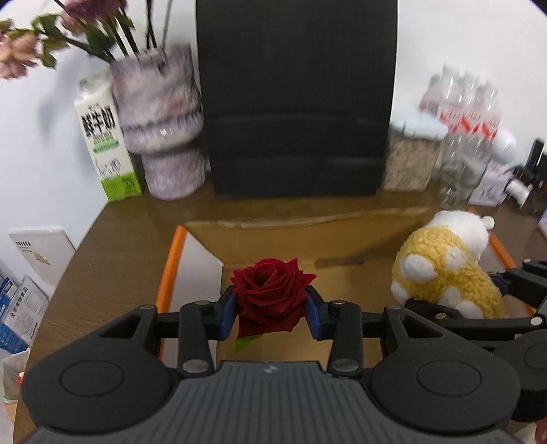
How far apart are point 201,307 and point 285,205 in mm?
293

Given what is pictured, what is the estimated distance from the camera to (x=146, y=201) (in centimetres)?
40.8

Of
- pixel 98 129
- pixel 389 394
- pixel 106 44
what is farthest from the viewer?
pixel 98 129

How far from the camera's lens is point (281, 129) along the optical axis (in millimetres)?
329

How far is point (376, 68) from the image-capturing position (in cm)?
25.8

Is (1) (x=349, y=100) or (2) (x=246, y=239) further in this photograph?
(1) (x=349, y=100)

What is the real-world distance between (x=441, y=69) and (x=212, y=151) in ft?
1.48

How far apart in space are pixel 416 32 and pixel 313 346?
509 mm

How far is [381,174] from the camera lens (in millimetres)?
384

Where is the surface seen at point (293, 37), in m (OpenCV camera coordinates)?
(0.027, -0.234, 0.248)

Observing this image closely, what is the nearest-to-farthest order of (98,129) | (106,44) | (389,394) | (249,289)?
(389,394) → (249,289) → (106,44) → (98,129)

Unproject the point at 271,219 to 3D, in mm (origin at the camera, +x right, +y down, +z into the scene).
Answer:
(1, -13, 362)

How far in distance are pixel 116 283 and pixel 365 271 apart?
12.02 inches

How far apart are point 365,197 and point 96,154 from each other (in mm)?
459

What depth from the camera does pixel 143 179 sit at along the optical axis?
1.414 ft

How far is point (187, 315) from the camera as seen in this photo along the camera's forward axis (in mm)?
89

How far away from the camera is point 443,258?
0.14 metres

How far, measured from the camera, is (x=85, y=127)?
1.032 ft

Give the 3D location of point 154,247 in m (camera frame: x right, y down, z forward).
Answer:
(-0.161, 0.026, 0.324)

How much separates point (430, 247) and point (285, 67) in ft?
0.87

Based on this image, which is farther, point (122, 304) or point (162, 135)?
point (162, 135)

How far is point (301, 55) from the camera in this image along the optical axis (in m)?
0.26

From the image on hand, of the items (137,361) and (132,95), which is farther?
(132,95)
